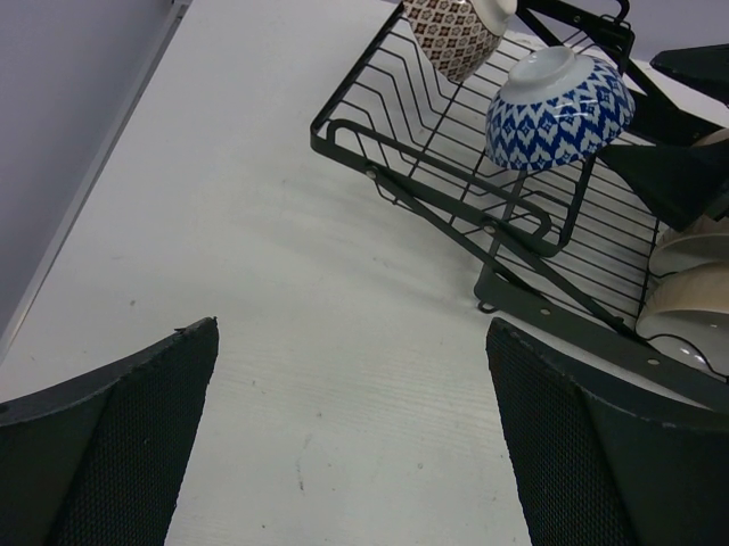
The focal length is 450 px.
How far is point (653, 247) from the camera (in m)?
0.457
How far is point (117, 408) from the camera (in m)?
0.090
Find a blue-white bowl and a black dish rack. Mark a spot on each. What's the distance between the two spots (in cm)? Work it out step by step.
Blue-white bowl: pixel (563, 102), depth ≈ 31.7 cm
Black dish rack: pixel (563, 238), depth ≈ 31.5 cm
Difference in the image plane ≈ 9.8 cm
Depth difference = 31.7 − 31.5 = 0.2 cm
Total distance = √(difference in the image plane² + depth difference²) = √(9.8² + 0.2²) = 9.8 cm
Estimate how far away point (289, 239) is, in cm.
43.0
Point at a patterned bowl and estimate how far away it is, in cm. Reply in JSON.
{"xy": [459, 33], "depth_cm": 36.4}
